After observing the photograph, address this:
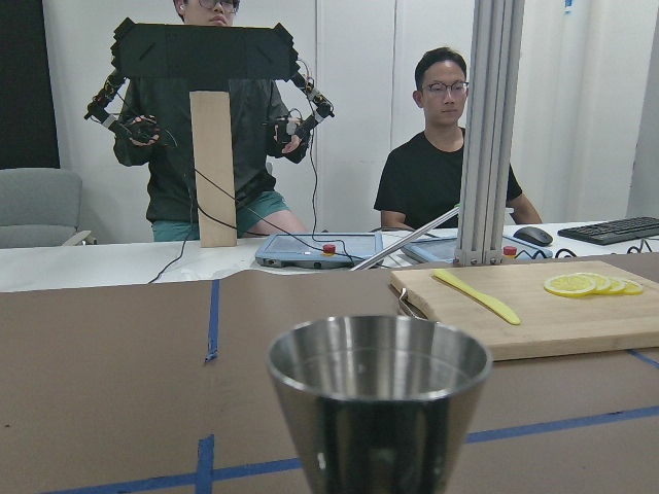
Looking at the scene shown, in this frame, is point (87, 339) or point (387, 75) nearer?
point (87, 339)

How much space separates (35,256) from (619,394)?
126.2cm

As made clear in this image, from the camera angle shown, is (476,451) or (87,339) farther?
(87,339)

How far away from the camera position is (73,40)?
2.164 meters

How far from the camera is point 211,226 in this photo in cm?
126.2

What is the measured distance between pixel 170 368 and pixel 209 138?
2.896ft

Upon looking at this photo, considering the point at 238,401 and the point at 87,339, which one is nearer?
the point at 238,401

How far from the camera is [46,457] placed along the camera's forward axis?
318 millimetres

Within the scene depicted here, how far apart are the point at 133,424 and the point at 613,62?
270.6cm

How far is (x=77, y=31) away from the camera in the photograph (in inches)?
85.04

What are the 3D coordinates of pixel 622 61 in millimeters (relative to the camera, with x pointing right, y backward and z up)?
(1402, -2284, 905)

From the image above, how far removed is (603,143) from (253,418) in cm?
259.3

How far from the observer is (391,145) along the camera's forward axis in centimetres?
268.0

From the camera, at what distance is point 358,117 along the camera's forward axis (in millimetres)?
2602

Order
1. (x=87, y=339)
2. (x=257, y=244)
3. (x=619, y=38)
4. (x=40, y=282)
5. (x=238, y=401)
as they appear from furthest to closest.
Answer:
(x=619, y=38)
(x=257, y=244)
(x=40, y=282)
(x=87, y=339)
(x=238, y=401)

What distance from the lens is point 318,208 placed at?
8.776 ft

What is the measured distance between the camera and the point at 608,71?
7.726ft

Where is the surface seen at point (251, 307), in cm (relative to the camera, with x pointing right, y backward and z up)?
(-9.5, -58.0, -7.0)

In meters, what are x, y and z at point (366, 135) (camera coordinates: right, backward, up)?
(0.197, -2.635, 0.630)

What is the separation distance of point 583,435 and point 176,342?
0.369 m

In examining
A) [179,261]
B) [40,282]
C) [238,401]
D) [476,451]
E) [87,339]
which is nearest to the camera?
[476,451]

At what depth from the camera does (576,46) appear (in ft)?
8.033

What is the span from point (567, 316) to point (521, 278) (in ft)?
0.420
